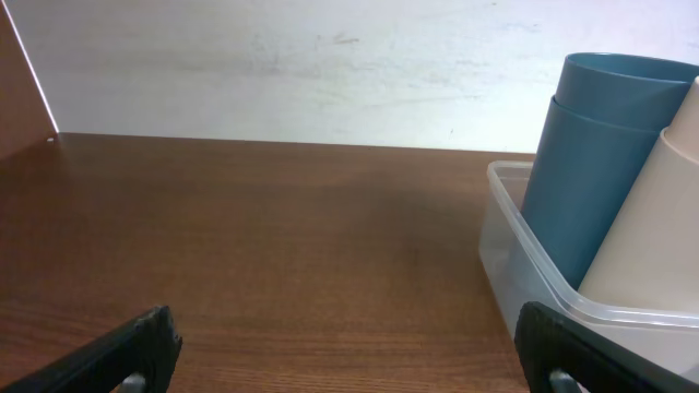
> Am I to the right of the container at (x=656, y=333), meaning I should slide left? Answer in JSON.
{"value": false}
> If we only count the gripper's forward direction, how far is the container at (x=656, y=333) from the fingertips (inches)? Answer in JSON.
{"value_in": 3.1}
